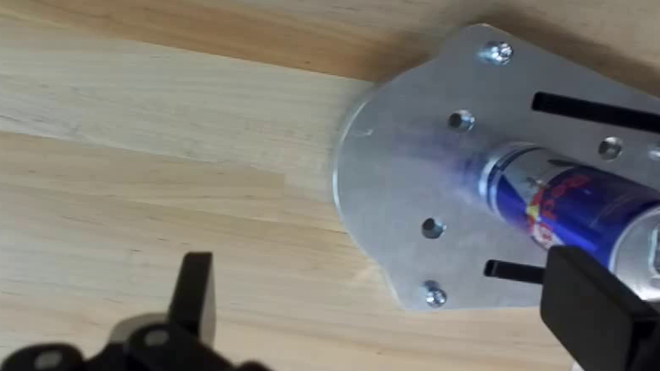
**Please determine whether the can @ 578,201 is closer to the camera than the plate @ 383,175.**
Yes.

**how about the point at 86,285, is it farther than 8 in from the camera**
Yes.

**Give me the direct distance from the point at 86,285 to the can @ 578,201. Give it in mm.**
Approx. 301 mm.

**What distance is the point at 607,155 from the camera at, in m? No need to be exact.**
Approx. 0.42 m.

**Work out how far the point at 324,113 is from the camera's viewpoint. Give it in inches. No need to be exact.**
Approx. 16 in.

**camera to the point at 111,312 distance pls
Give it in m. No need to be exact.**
Approx. 0.41 m.

